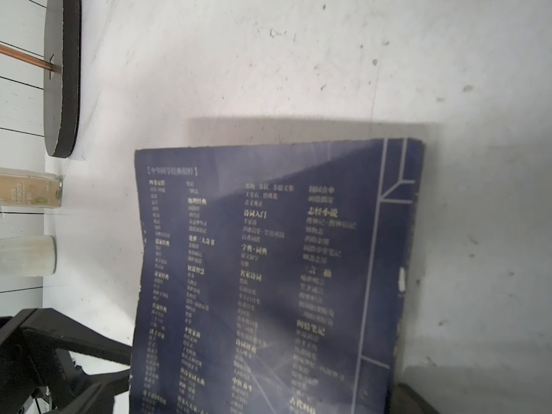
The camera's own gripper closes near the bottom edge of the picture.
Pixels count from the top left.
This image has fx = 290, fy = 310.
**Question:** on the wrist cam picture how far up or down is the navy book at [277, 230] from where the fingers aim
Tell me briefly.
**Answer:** Should be 4.2 cm up.

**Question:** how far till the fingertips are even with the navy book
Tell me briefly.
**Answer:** 3.4 cm in the pointing direction.

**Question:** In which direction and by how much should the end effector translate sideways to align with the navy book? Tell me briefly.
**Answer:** Probably 0.9 cm to the right.

